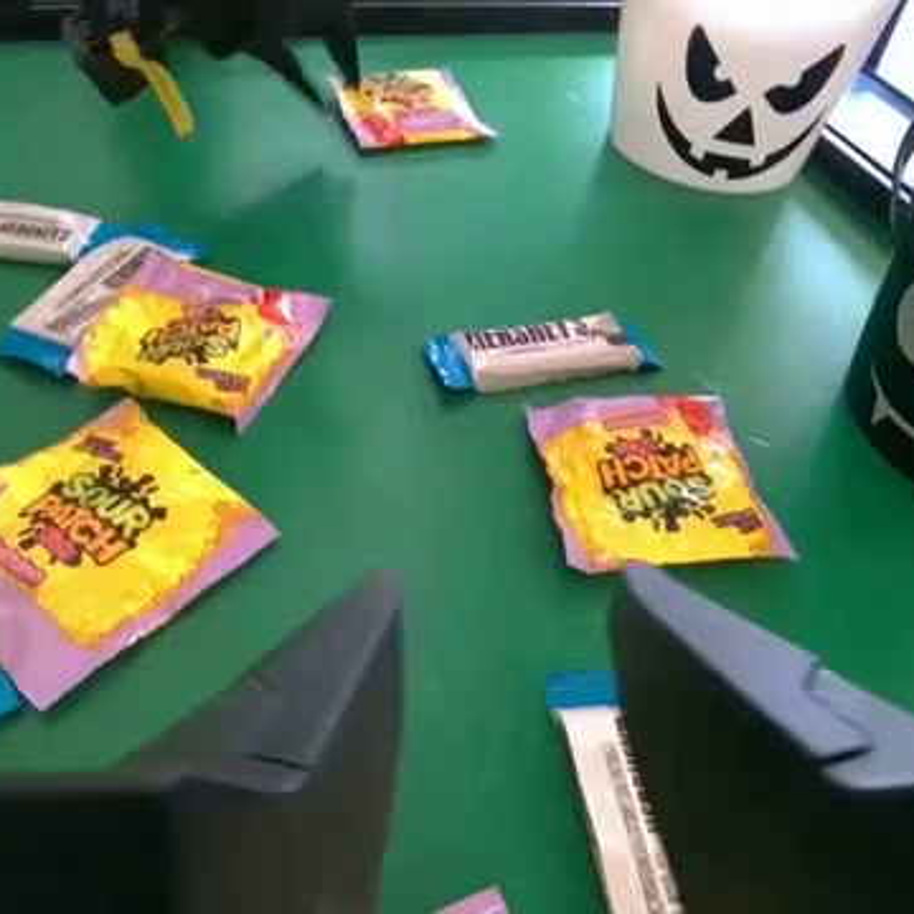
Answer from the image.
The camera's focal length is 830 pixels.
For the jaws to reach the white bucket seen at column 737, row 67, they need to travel thirteen centimetres right, nine centimetres up and thirty-four centimetres forward.
